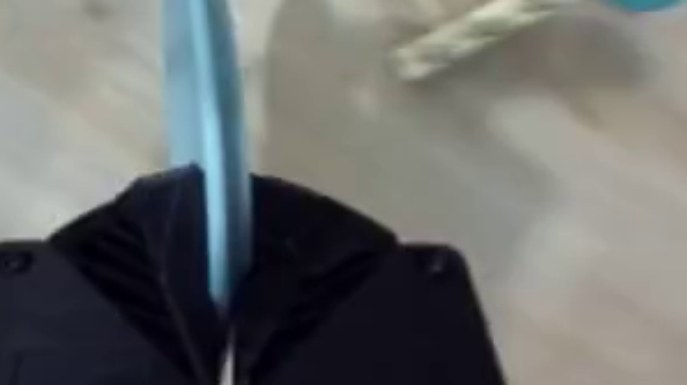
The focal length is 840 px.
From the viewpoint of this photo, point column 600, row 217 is 456 mm away.
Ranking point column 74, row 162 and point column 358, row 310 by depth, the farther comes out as point column 74, row 162.
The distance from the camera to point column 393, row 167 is 443 mm.
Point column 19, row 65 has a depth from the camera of 419 mm.
